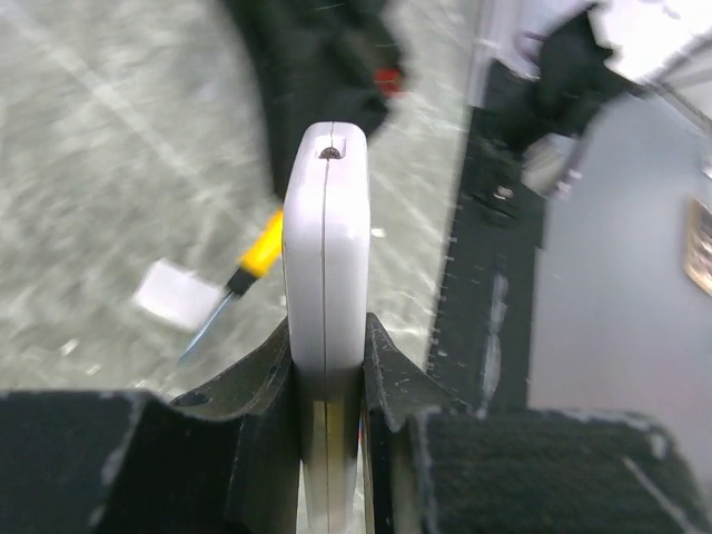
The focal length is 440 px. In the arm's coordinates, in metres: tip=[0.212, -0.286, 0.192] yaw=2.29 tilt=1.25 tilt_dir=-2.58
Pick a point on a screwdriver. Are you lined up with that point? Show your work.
Screwdriver: at (258, 260)
Where the gripper would land if it went straight down: (235, 369)
Gap right in the picture ≈ -0.008 m (measured parallel to the ground, though from here the point appears right of the landing spot)
Gap up in the picture ≈ 0.053 m
Picture right, in the arm's axes = (cos(yaw), sin(yaw)) = (cos(2.29), sin(2.29)) = (-0.659, 0.752)
Picture up, in the arm's axes = (-sin(yaw), cos(yaw)) = (-0.752, -0.659)
Move = gap right × picture right + gap up × picture up = -0.008 × (-0.659, 0.752) + 0.053 × (-0.752, -0.659) = (-0.035, -0.041) m
Target = tip + move = (0.212, -0.286) + (-0.035, -0.041) = (0.177, -0.327) m
Distance to move = √((-0.035)² + (-0.041)²) = 0.054 m
Lined up (within 0.02 m)? 0.054 ≥ 0.02, so no
